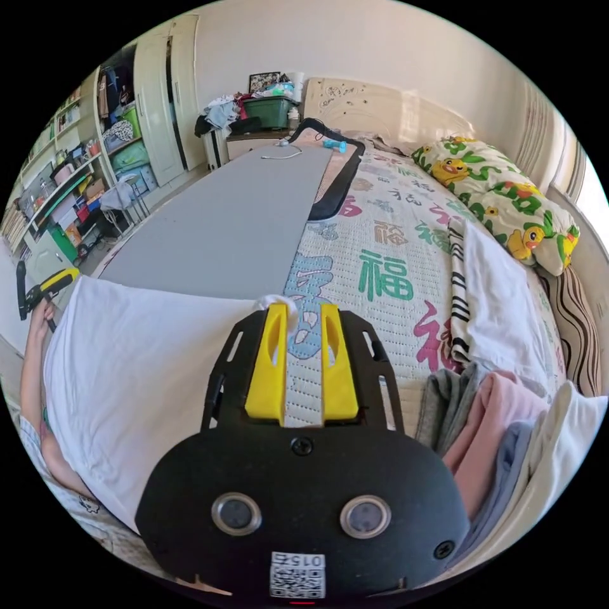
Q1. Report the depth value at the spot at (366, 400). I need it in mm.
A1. 61 mm, roughly.

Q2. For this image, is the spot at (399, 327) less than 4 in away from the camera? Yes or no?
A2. No.

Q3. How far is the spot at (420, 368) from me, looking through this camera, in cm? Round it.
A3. It's 20 cm away.

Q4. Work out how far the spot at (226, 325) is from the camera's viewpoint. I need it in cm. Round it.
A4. That's 21 cm.

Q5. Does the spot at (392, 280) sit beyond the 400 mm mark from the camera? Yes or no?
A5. No.

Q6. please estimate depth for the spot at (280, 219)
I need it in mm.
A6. About 329 mm from the camera.

